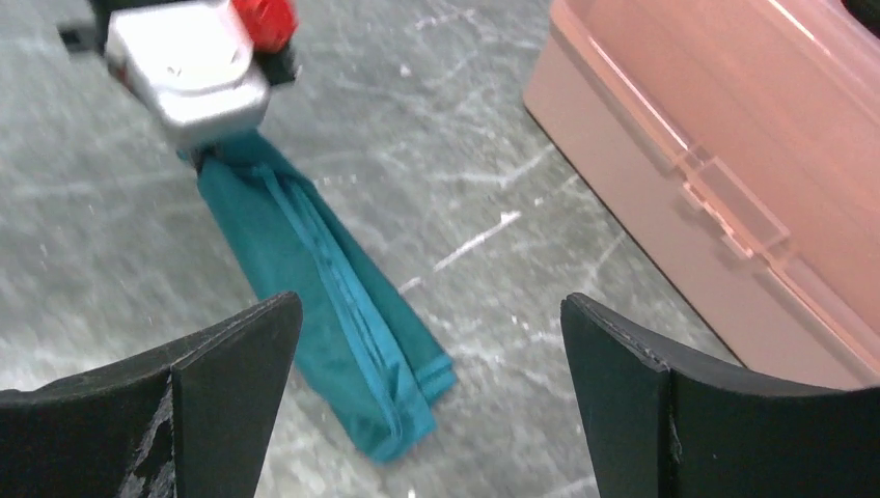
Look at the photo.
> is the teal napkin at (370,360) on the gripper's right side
no
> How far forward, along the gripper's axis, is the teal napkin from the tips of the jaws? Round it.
0.04 meters
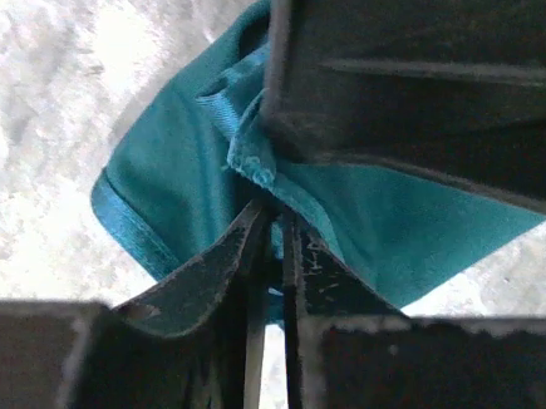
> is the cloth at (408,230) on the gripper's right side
yes
